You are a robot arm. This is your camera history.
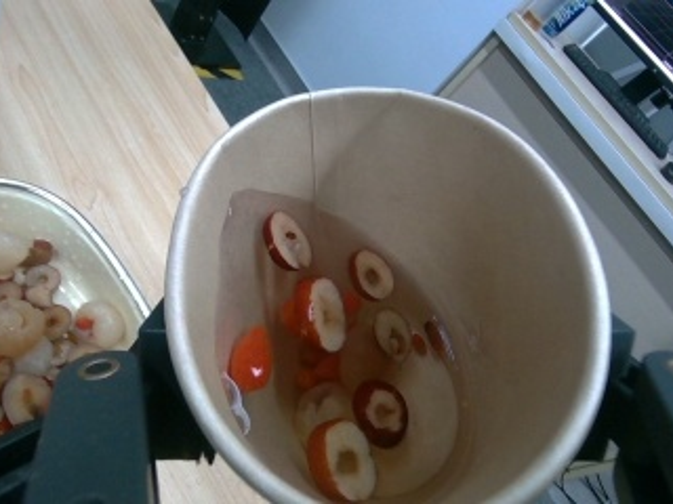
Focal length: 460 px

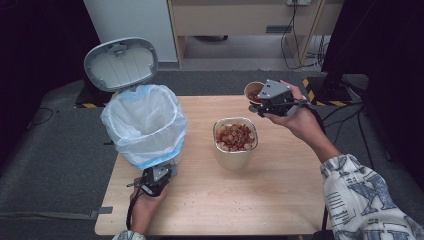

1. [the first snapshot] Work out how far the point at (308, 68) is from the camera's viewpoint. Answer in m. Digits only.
1.741
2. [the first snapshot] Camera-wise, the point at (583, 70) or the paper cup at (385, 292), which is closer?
paper cup at (385, 292)
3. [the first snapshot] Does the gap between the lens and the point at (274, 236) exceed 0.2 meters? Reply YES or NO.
NO
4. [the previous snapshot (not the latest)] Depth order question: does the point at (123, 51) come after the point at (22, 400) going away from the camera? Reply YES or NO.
YES
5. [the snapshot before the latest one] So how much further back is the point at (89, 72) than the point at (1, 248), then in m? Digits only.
0.248
